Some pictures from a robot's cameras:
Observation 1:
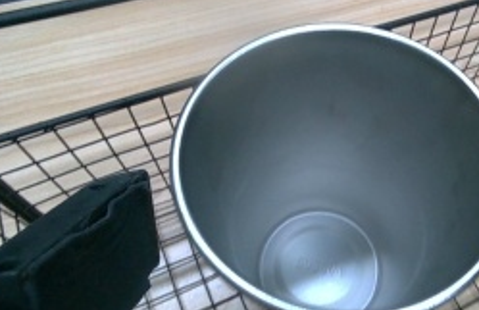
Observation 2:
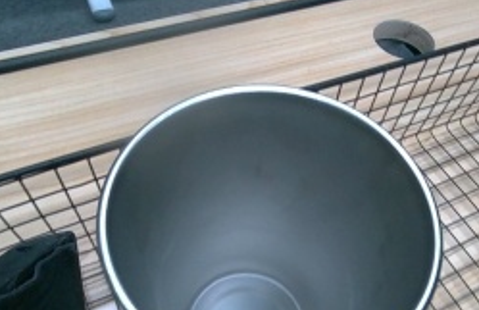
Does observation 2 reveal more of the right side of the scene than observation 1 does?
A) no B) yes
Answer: B) yes
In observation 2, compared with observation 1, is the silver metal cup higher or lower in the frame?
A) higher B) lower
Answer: B) lower
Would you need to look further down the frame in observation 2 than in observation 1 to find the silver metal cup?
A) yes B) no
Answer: A) yes
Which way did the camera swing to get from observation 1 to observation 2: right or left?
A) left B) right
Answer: B) right
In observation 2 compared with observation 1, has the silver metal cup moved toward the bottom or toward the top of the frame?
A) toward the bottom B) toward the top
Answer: A) toward the bottom
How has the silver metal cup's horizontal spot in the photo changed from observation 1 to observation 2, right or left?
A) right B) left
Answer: B) left
